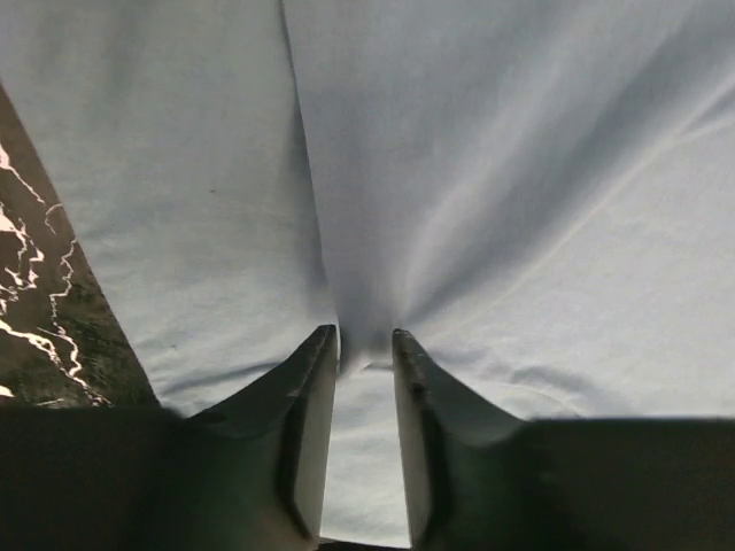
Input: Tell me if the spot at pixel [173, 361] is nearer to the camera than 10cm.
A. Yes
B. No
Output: B
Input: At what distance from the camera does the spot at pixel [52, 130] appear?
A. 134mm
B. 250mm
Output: A
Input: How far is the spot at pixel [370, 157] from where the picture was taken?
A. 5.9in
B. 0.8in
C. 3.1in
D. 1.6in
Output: A
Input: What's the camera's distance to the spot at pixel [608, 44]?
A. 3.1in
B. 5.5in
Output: B
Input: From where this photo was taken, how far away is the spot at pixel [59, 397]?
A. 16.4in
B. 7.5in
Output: B
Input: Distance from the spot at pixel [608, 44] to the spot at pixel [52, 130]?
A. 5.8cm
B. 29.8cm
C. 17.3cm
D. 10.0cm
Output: C
